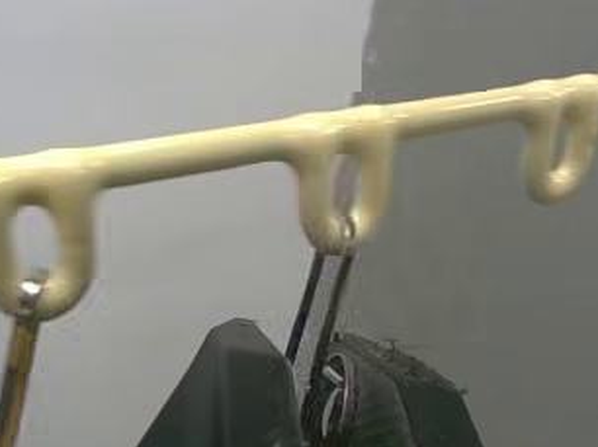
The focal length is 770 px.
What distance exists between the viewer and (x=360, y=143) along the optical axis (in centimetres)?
10.6

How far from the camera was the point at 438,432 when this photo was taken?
0.074 m

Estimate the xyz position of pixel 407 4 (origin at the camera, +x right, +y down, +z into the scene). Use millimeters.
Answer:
(117, -236, 882)

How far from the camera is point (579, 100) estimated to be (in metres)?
0.138

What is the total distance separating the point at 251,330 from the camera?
90 mm

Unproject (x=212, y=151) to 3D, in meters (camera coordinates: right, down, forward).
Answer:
(-0.011, -0.009, 0.098)

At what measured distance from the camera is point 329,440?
0.277 feet

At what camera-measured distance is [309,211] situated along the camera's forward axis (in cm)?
10.7

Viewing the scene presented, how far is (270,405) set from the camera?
76 millimetres

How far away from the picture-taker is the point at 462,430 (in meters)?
0.075

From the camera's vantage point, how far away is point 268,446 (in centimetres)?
7.0

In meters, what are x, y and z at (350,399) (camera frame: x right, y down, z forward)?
(0.006, 0.020, 0.085)
